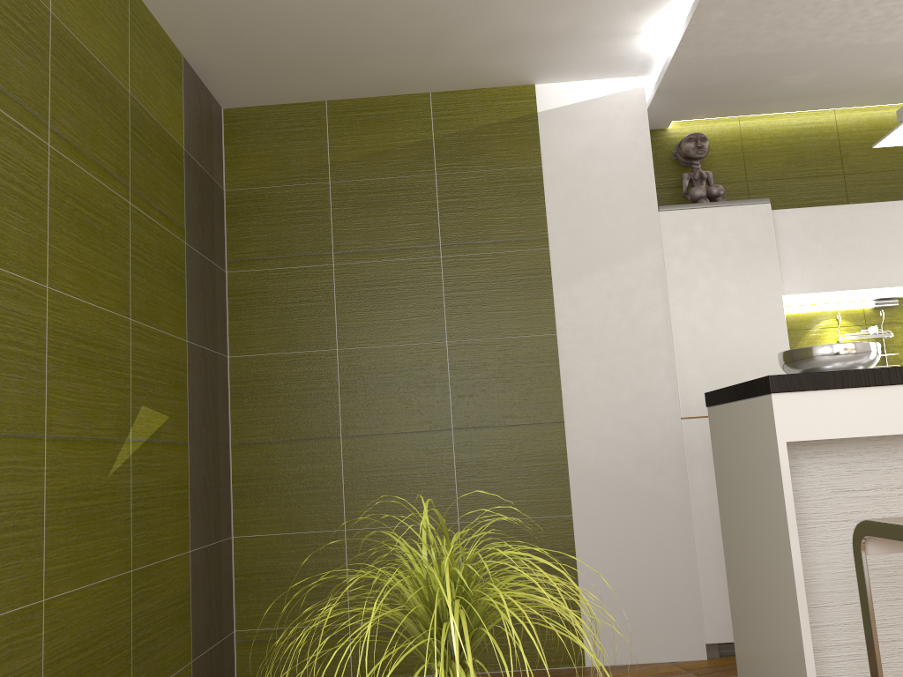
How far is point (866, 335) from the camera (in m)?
3.98
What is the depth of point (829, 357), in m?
2.56
